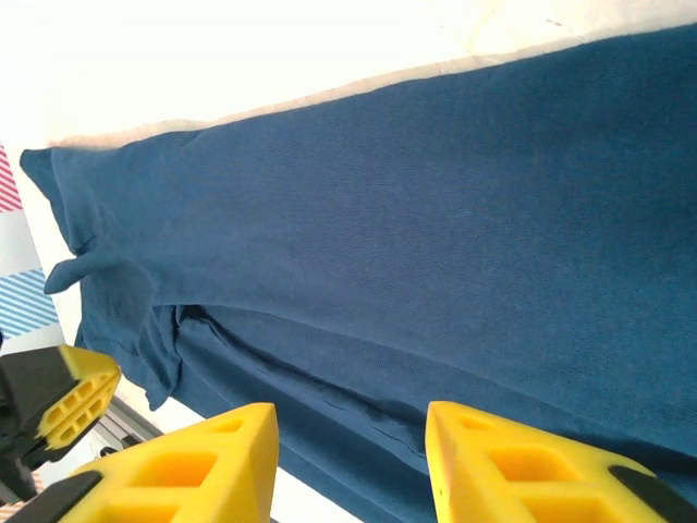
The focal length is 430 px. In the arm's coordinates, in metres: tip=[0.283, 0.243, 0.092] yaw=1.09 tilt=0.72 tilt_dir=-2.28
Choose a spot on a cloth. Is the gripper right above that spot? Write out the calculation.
Cloth: at (473, 239)
Going straight down, the gripper lands at: (497, 306)
Offset right in the picture ≈ -0.011 m
Offset up in the picture ≈ 0.023 m
Picture right, in the arm's axes = (cos(yaw), sin(yaw)) = (cos(1.09), sin(1.09)) = (0.462, 0.887)
Picture up, in the arm's axes = (-sin(yaw), cos(yaw)) = (-0.887, 0.462)
Move = offset right · picture right + offset up · picture up = -0.011 · (0.462, 0.887) + 0.023 · (-0.887, 0.462) = (-0.025, 0.001) m
New position = tip + move = (0.283, 0.243) + (-0.025, 0.001) = (0.258, 0.244) m
Length of the move = √((-0.025)² + 0.001²) = 0.025 m
Lined up (within 0.02 m)? 0.025 ≥ 0.02, so no
